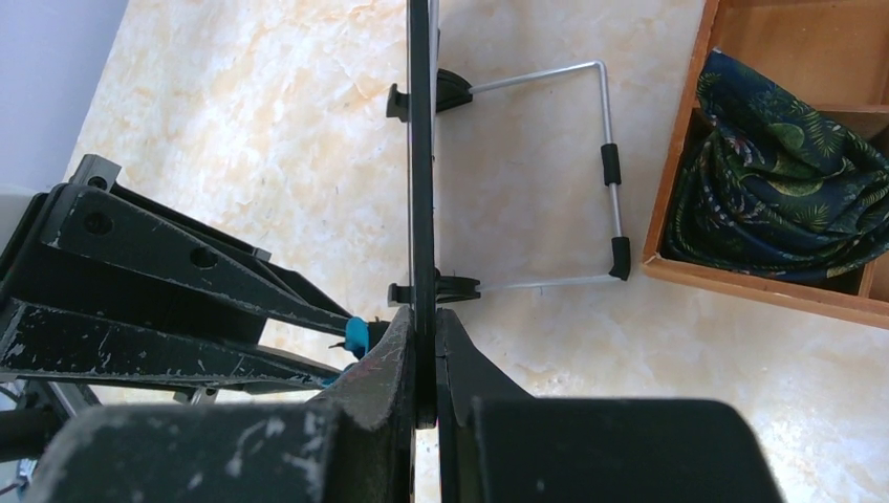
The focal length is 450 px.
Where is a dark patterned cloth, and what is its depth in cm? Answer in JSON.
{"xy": [779, 212], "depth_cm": 19.3}
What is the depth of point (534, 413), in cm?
3.4
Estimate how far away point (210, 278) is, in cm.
16.5
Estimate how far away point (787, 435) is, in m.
0.231
